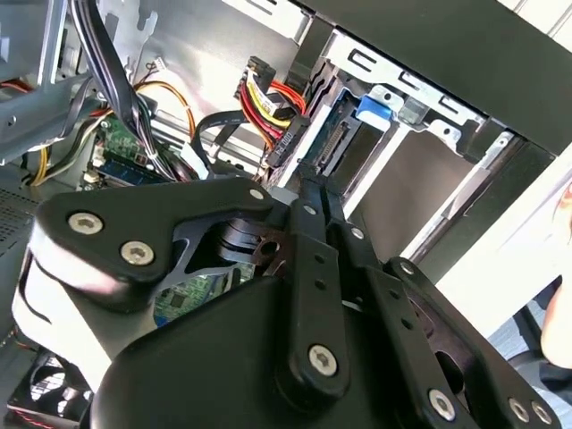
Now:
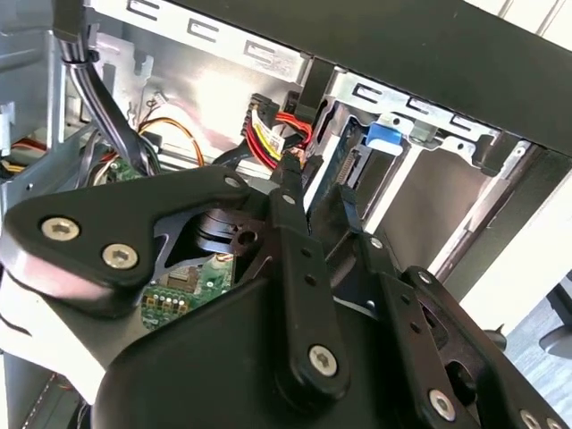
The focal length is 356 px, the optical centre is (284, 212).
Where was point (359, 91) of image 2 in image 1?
[355, 57]
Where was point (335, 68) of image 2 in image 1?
[334, 30]
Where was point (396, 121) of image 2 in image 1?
[387, 97]
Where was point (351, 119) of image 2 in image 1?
[344, 92]
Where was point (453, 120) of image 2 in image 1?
[442, 100]
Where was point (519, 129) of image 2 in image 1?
[504, 116]
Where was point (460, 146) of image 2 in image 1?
[446, 131]
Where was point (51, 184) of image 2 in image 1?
[36, 124]
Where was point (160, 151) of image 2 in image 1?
[153, 117]
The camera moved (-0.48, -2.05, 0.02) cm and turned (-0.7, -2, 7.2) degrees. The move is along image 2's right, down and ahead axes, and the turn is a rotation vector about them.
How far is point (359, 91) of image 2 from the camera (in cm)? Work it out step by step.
Match in image 1: (355, 57)
Lens distortion: small
Without the rotation = (355, 57) rotated by (0.7, 2, -7.2) degrees = (348, 42)
Shift in y = 42 − 91 = -49 px
Pixels from centre = 42 − 212 = -170 px
Depth = (focal length × move down − pixels from centre × move ahead) / shift = (356 × (-2.05) − (-170) × 0.02) / (-49) = (-729.8 − (-3.4)) / (-49) = -726.4 / (-49) = 14.8 cm
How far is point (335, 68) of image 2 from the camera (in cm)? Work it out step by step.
Match in image 1: (334, 30)
Lens distortion: small
Without the rotation = (334, 30) rotated by (0.7, 2, -7.2) degrees = (323, 18)
Shift in y = 18 − 68 = -50 px
Pixels from centre = 18 − 212 = -194 px
Depth = (focal length × move down − pixels from centre × move ahead) / shift = (356 × (-2.05) − (-194) × 0.02) / (-50) = (-729.8 − (-3.88)) / (-50) = -725.92 / (-50) = 14.5 cm
